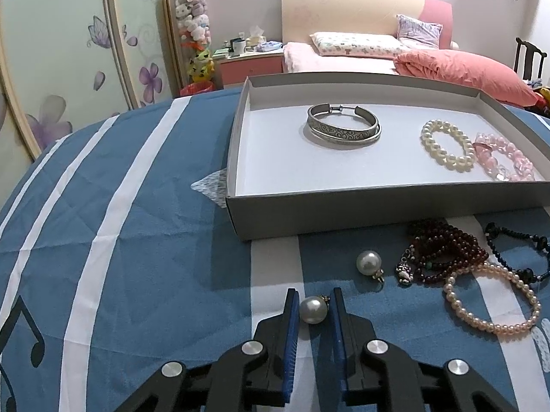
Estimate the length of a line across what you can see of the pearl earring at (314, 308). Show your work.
True size ≈ 1.4 cm
Edge pixels: (314, 295), (314, 324)
Size in the image = 324 − 295 = 29 px
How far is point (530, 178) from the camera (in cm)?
19.2
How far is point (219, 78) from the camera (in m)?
1.643
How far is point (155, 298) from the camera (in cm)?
12.6
